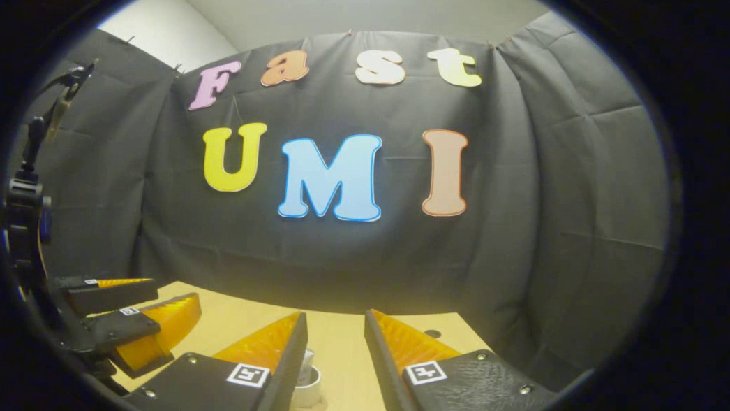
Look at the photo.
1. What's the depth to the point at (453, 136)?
around 26.8 in
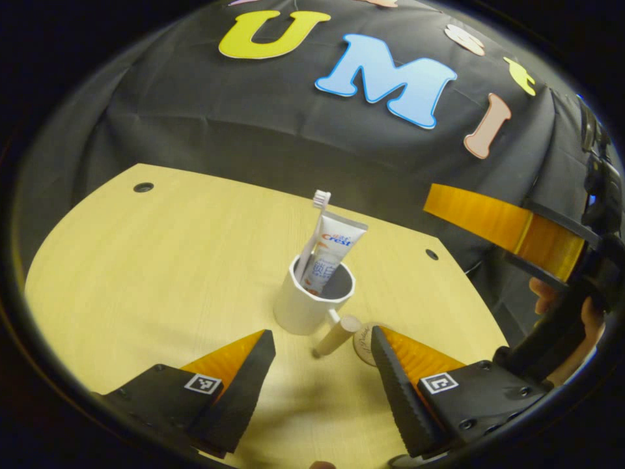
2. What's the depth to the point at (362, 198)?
around 26.0 in
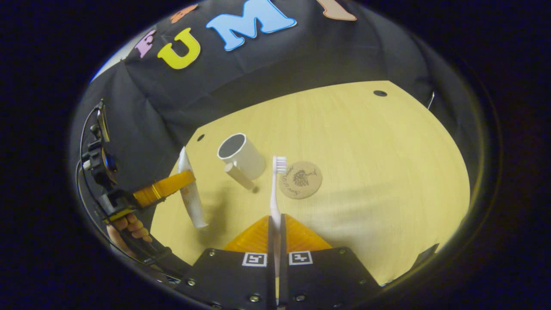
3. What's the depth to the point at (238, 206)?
around 10.1 in
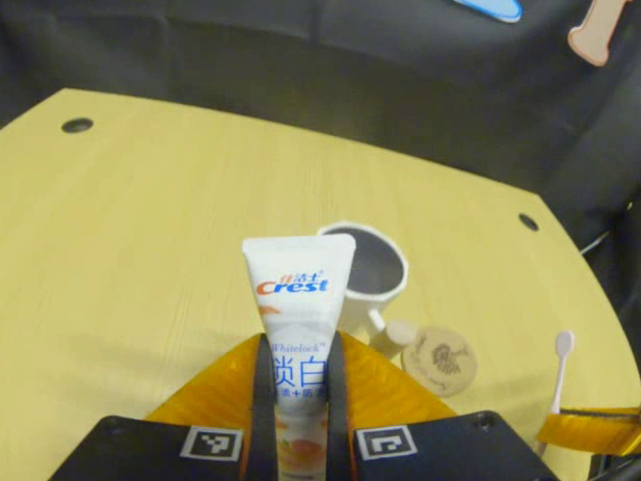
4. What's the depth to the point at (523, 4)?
around 15.5 in
